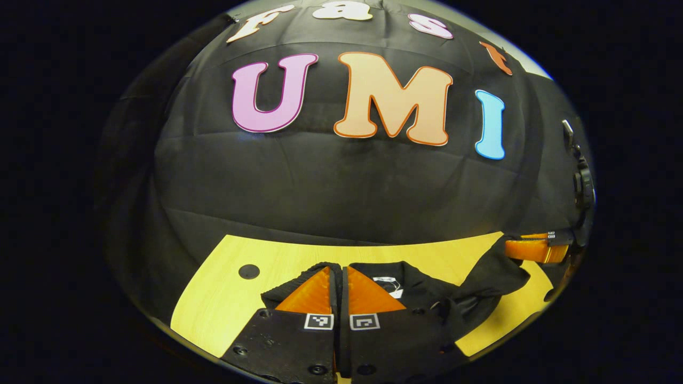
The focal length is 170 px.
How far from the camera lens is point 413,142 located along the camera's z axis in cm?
41.4

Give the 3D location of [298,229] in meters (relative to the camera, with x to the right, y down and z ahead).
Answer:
(-0.133, 0.123, 0.498)

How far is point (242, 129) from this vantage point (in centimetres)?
40.7

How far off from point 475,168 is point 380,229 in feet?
1.278

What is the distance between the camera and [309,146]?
424 mm

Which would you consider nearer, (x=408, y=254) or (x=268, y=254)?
(x=268, y=254)

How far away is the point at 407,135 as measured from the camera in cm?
40.8

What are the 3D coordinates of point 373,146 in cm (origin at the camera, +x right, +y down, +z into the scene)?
(8.4, -14.0, 42.3)

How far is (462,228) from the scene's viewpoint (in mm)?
496

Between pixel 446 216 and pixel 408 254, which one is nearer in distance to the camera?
pixel 408 254

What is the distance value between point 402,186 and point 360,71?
1.253 feet

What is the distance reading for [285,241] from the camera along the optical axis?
1.652 ft

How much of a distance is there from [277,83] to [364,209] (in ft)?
1.630

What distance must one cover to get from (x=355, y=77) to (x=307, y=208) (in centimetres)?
43.7

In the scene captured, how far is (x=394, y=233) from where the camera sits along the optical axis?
1.684 feet

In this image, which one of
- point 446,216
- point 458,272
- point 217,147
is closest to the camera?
point 458,272

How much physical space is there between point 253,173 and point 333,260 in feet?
1.153

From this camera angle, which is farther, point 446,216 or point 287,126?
point 446,216

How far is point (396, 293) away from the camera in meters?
0.279

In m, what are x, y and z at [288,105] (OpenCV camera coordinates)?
(-0.143, -0.272, 0.382)

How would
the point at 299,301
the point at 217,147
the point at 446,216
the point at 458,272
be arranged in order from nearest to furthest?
1. the point at 299,301
2. the point at 458,272
3. the point at 217,147
4. the point at 446,216

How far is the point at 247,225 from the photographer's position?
489 millimetres

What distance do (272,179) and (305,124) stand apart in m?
0.196
